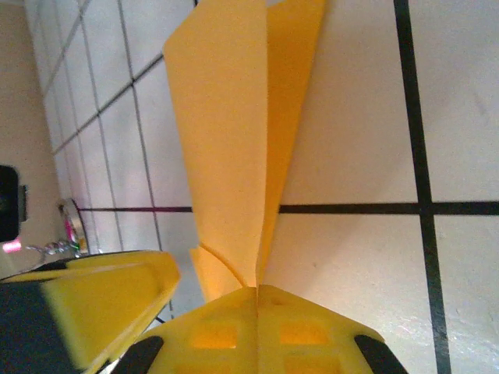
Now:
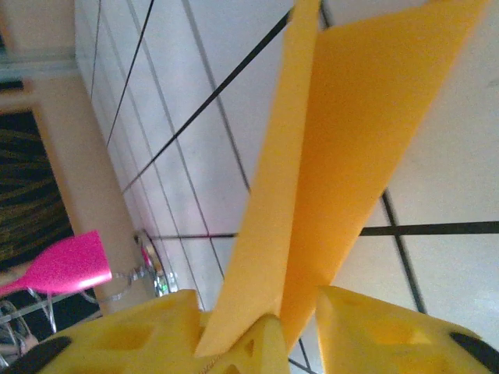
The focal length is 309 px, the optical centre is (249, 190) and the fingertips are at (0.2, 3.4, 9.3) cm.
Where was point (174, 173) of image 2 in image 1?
[123, 130]
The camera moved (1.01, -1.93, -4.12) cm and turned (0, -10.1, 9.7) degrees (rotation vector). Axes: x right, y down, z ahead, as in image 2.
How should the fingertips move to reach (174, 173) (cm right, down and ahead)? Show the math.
In image 1: (123, 130)
Lens distortion: small
With the camera's turn undone = (123, 130) rotated by (0, 10.1, -9.7) degrees = (175, 150)
Parallax in y = 150 − 173 = -23 px
Pixels from centre = 150 − 190 = -40 px
Depth = (focal length × move down − pixels from centre × move ahead) / parallax = (309 × (-1.93) − (-40) × (-4.12)) / (-23) = (-596.37 − 164.8) / (-23) = -761.17 / (-23) = 33.1 cm
Right of the camera = (x − centre x) × depth / focal length = (174 − 249) × 33.1 / 309 = -8.0 cm
Down from the camera = (y − centre y) × depth / focal length = (173 − 190) × 33.1 / 309 = -1.8 cm
From the fingertips = (right, down, depth) − fingertips = (-8.0, -1.8, 33.1) − (0.2, 3.4, 9.3) = (-8.2, -5.2, 23.8) cm
Would closing now pinch that exact spot? no
